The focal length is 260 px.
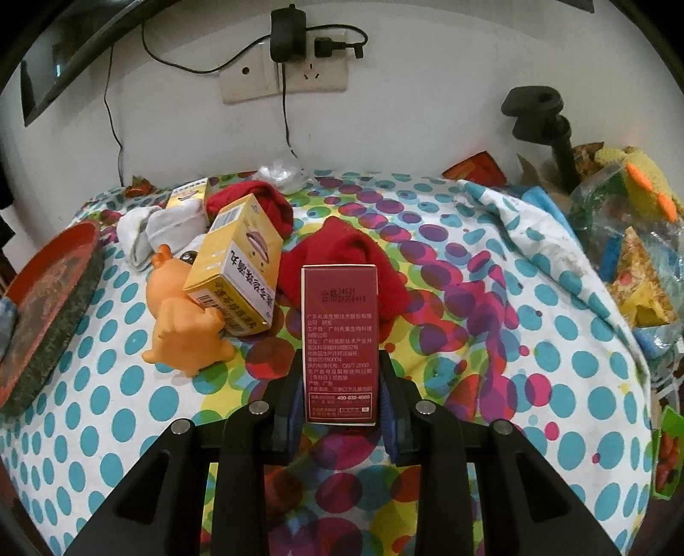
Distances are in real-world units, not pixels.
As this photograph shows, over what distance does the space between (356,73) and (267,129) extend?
14.2cm

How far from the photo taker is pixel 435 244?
0.22m

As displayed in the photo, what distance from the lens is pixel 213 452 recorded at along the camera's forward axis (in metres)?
0.06

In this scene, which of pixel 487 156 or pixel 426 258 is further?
pixel 487 156

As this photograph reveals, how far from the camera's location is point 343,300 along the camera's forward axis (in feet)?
0.32

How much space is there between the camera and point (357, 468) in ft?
0.34

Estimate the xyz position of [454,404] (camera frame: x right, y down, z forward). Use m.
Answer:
(0.055, 0.055, 0.110)

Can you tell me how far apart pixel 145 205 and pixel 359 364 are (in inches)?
17.10

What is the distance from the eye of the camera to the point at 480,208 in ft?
0.86

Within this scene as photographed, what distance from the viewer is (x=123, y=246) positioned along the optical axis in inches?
7.78

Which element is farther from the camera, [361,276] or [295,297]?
[295,297]

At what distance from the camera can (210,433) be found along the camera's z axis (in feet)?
0.22

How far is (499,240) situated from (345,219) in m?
0.15

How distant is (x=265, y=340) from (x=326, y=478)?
0.09 metres

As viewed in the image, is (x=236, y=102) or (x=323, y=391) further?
(x=236, y=102)

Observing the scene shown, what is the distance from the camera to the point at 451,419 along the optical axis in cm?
6.9

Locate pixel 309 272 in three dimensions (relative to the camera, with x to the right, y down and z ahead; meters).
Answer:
(-0.012, -0.007, 0.100)

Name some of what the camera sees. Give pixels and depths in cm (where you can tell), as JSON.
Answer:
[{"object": "plush toy", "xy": [629, 239]}, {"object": "red sock", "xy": [333, 244], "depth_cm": 13.4}, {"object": "orange rubber toy", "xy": [184, 329], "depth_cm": 11.4}, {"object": "yellow box", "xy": [235, 282], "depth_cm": 13.0}, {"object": "white sock", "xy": [154, 231], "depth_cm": 18.9}, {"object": "dark red box", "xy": [340, 341], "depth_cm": 9.7}]
